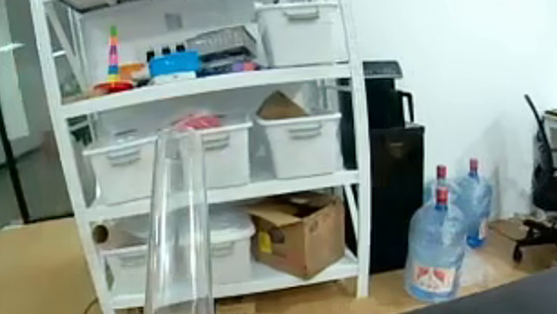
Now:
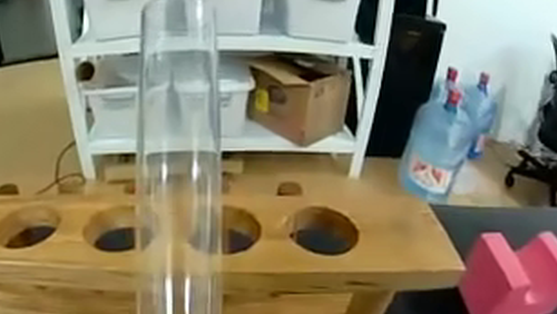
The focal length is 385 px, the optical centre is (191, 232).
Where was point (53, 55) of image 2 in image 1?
[71, 215]
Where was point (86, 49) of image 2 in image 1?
[99, 213]
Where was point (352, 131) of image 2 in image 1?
[354, 254]
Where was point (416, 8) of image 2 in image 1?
[394, 118]
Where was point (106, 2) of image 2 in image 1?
[112, 169]
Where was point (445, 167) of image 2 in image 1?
[446, 266]
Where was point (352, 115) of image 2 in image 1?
[351, 239]
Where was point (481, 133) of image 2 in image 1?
[482, 218]
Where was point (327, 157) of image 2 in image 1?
[334, 283]
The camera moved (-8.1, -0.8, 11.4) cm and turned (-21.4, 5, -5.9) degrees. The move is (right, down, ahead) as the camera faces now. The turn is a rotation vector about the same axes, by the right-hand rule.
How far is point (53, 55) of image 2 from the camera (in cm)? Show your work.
Match in image 1: (71, 215)
Lens distortion: too large to triangulate
Depth: about 289.1 cm
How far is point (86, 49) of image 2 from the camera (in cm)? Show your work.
Match in image 1: (99, 213)
Lens distortion: too large to triangulate
Depth: about 118.9 cm
